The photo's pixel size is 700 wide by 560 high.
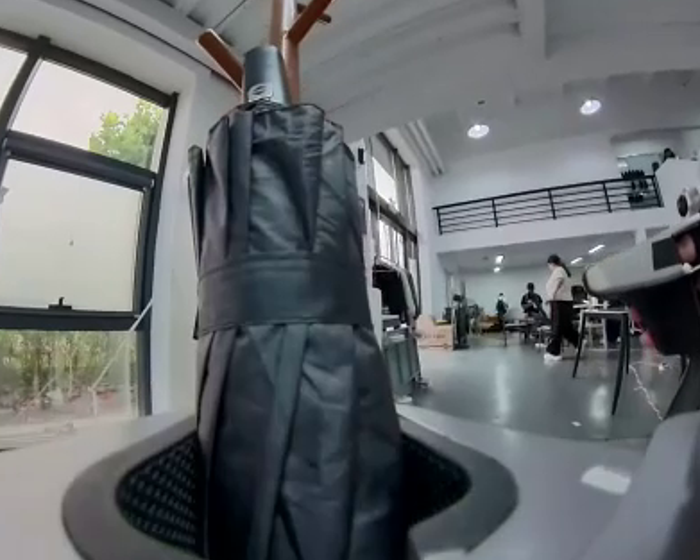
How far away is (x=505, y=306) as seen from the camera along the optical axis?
7075 millimetres

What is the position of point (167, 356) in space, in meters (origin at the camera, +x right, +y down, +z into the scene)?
(-0.869, 0.384, 1.091)

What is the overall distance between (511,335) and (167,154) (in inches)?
322.01

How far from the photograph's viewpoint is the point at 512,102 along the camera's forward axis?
5.314 m

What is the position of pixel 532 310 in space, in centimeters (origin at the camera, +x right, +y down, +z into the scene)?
(471.0, 77.6, 650.1)

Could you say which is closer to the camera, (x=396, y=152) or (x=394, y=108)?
(x=394, y=108)

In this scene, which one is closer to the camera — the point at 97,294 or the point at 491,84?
the point at 97,294

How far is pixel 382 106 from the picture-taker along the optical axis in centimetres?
199.9

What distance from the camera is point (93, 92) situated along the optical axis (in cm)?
90.6

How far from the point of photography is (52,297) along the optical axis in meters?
0.796

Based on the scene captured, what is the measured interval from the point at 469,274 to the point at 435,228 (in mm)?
1728

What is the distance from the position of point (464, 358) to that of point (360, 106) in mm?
4126

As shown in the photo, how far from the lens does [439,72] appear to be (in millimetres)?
1697

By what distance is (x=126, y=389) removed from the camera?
1.130 meters

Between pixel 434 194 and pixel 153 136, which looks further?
pixel 434 194

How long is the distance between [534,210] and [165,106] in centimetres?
808.0

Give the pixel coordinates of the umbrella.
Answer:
[287,414]

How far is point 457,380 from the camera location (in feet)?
10.494
